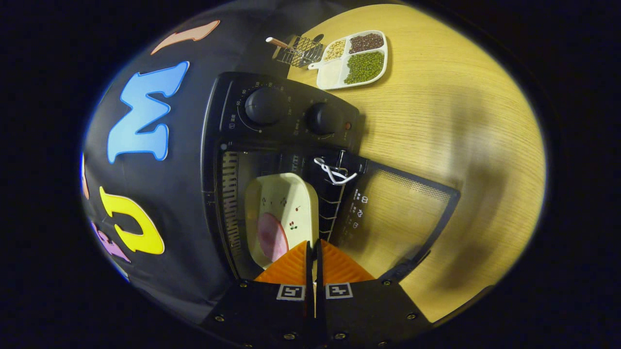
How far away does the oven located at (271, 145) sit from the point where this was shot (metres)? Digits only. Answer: 0.134
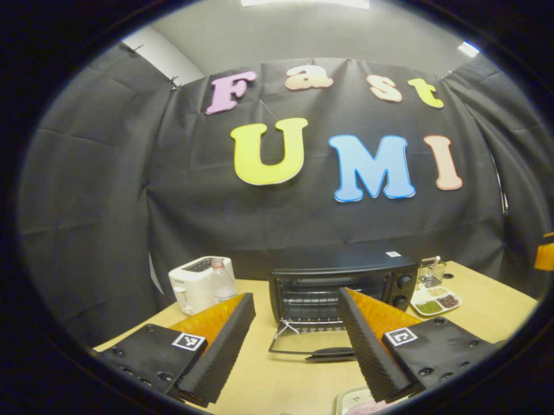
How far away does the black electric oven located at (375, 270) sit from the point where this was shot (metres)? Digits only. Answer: 0.341
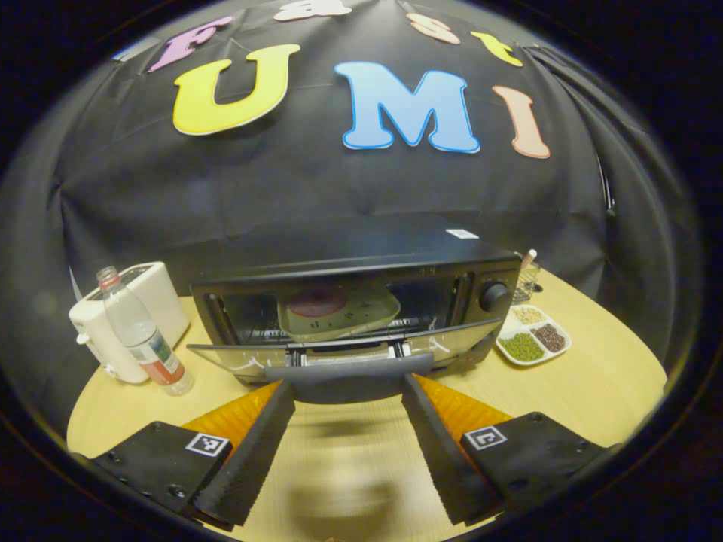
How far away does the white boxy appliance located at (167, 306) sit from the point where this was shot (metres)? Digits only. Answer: 0.358
